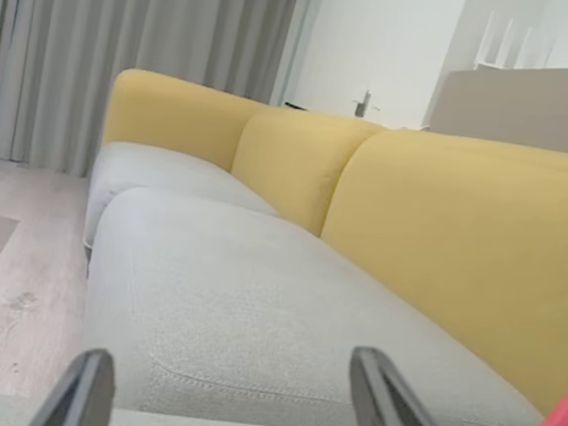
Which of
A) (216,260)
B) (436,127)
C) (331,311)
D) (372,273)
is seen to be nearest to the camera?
(331,311)

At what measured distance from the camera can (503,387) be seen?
2.625 feet

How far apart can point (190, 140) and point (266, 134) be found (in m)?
0.492

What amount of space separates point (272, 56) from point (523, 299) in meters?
3.027

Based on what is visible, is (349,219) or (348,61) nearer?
(349,219)

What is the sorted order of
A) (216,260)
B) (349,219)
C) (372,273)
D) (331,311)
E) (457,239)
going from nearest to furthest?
1. (331,311)
2. (216,260)
3. (457,239)
4. (372,273)
5. (349,219)

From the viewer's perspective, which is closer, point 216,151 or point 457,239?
point 457,239

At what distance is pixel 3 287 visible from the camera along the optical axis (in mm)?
1493

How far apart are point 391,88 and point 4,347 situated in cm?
160.5

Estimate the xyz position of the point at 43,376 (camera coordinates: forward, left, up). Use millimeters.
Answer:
(1102, 470, -316)

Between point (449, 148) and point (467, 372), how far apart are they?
2.108ft

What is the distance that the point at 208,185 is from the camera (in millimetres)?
1915

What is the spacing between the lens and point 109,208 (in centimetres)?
140.6

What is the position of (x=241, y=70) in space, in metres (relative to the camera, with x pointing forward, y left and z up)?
(3.699, 0.254, 0.820)

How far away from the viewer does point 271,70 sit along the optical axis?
3.749 meters

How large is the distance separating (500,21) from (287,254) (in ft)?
4.092

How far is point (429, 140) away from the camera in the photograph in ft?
4.711

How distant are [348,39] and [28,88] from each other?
1.794m

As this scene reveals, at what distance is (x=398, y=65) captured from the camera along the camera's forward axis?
88.69 inches

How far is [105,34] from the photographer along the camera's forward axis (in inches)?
135.92

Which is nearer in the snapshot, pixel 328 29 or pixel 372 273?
pixel 372 273

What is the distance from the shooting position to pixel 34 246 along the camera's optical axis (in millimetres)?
1908

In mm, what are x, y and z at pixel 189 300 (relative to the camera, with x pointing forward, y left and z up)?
(730, 117, -108)
